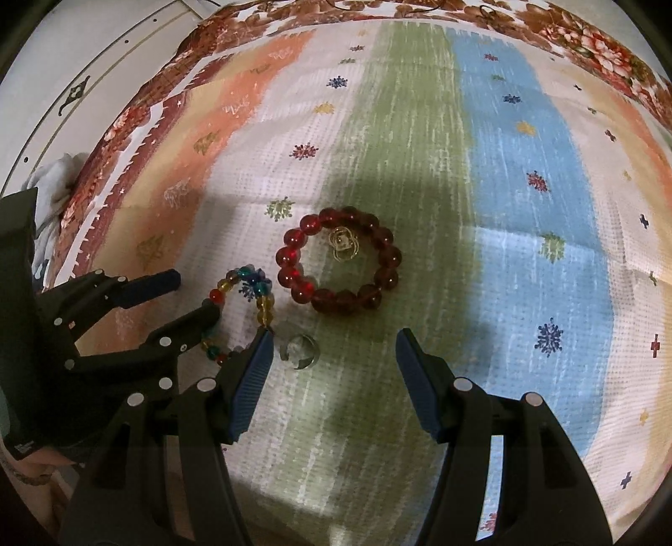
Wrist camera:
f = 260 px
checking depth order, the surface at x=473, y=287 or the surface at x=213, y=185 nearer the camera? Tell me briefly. Should be the surface at x=473, y=287.
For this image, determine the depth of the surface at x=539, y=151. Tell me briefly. The surface at x=539, y=151 sits about 148 mm away.
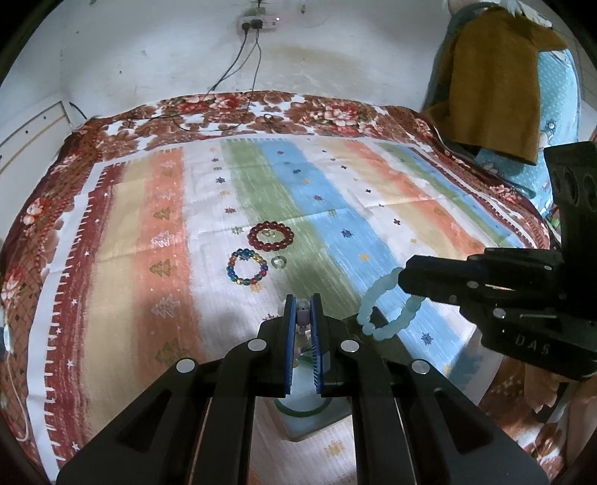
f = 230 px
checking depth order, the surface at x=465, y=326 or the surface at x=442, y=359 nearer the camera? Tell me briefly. Should be the surface at x=442, y=359.
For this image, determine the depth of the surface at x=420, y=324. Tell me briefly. The surface at x=420, y=324 sits about 299 mm away.
